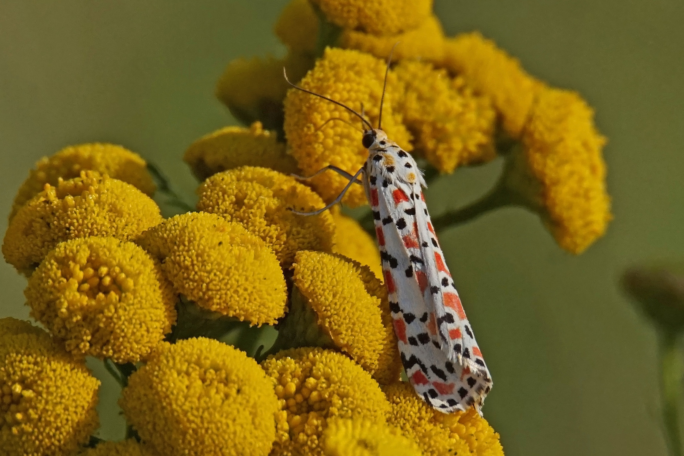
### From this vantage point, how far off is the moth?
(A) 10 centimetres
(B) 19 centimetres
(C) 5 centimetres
C

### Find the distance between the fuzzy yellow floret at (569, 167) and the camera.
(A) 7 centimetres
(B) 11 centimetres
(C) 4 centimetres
A

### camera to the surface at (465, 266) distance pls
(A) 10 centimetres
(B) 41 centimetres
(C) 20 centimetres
A

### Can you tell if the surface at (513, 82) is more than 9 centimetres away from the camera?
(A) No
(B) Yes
A

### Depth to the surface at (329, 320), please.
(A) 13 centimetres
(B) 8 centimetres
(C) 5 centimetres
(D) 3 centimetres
C

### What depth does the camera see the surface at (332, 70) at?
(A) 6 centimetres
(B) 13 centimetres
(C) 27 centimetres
A

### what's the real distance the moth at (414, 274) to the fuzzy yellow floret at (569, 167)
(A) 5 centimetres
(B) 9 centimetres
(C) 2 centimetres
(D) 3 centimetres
C

